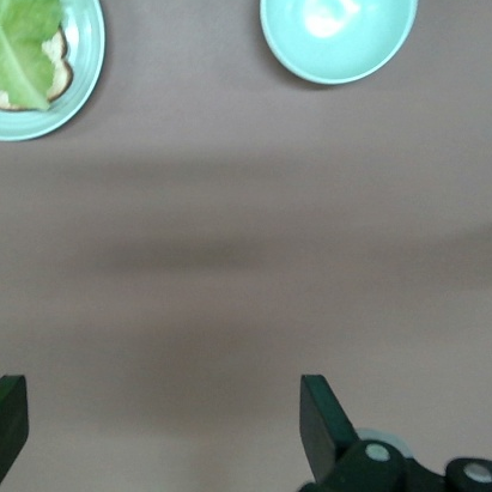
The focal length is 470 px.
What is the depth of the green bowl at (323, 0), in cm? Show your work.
Real size ≈ 13.4 cm
Endpoints: (261, 0), (417, 0)
Size in pixels = 417 − 261 = 156 px
Depth = focal length × real size ÷ size in pixels = 470 × 13.4 ÷ 156 = 40.4 cm
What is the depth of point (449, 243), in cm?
51.4
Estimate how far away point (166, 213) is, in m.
0.504
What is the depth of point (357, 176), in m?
0.494
